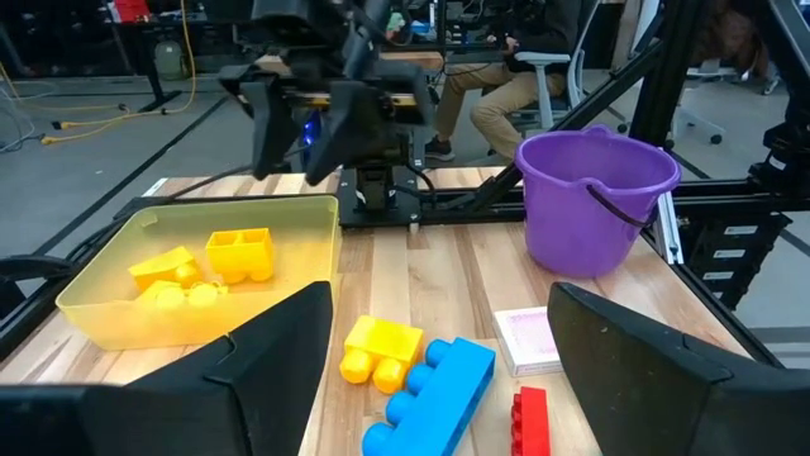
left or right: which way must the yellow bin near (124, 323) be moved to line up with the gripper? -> Right
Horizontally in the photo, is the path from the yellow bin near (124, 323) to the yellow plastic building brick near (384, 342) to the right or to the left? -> Right
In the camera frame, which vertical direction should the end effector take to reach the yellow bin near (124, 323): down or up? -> Down
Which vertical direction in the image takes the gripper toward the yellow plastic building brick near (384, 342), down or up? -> Down
